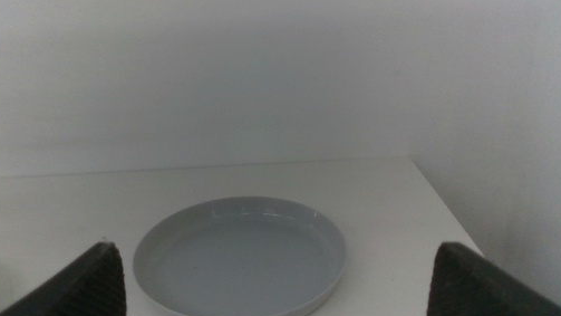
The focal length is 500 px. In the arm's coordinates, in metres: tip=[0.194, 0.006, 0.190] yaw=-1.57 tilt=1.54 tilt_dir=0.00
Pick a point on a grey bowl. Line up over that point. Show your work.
Grey bowl: at (242, 262)
Where the gripper would land: below the picture
Gap right in the picture ≈ -0.019 m
Gap up in the picture ≈ 0.285 m
Picture right, in the arm's axes = (cos(yaw), sin(yaw)) = (cos(-1.57), sin(-1.57)) = (0.001, -1.000)
Picture up, in the arm's axes = (-sin(yaw), cos(yaw)) = (1.000, 0.001)
Move = gap right * picture right + gap up * picture up = -0.019 * (0.001, -1.000) + 0.285 * (1.000, 0.001) = (0.285, 0.019) m
Goal = tip + move = (0.194, 0.006) + (0.285, 0.019) = (0.479, 0.025) m
Distance to move = sqrt(0.285^2 + 0.019^2) = 0.286 m
Lined up before the move (within 0.02 m)? 0.286 >= 0.02, so no
